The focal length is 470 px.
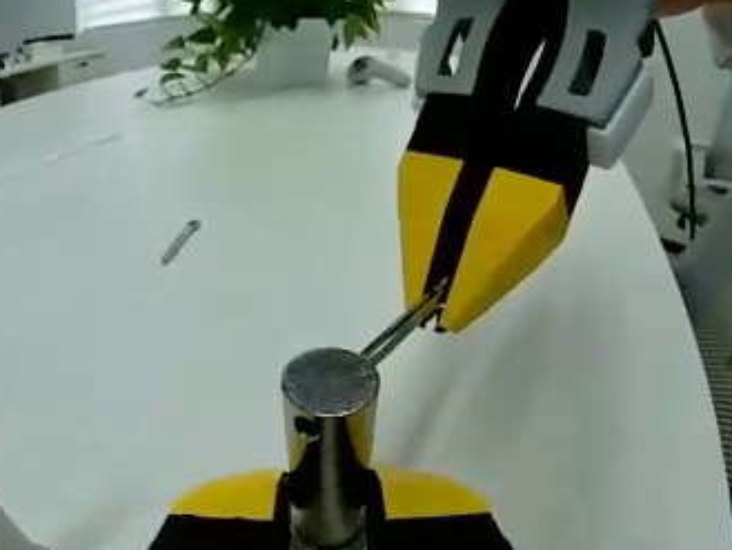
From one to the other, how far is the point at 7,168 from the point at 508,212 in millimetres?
520

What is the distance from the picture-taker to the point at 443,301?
12.7 centimetres

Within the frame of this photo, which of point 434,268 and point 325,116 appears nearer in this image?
point 434,268

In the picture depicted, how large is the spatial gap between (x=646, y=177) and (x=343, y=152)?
86.78 inches

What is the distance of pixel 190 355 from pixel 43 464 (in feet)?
0.258

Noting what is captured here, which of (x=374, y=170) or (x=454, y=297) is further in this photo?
(x=374, y=170)

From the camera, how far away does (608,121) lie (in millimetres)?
114

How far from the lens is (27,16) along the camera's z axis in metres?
3.244

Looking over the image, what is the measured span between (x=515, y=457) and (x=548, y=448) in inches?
0.58

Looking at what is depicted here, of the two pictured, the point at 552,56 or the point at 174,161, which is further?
the point at 174,161

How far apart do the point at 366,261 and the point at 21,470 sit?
203 millimetres

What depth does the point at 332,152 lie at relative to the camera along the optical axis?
1.465ft

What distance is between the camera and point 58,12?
3.112 meters

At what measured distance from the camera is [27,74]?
8.270 feet

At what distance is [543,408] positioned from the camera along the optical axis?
0.176 meters

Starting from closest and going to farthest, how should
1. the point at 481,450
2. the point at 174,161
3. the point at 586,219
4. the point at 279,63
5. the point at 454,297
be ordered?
the point at 454,297, the point at 481,450, the point at 586,219, the point at 174,161, the point at 279,63

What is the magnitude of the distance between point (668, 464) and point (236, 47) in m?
0.778

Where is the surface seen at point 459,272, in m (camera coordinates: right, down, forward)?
(0.025, -0.001, 0.123)

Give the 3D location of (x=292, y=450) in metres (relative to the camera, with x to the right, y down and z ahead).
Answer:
(-0.016, 0.039, 0.099)

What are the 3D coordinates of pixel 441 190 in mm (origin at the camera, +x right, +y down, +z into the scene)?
(21, -24, 130)

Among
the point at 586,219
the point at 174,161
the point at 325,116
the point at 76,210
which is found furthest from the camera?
the point at 325,116

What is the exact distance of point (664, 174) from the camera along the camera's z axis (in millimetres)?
2011

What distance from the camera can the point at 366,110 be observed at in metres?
0.639
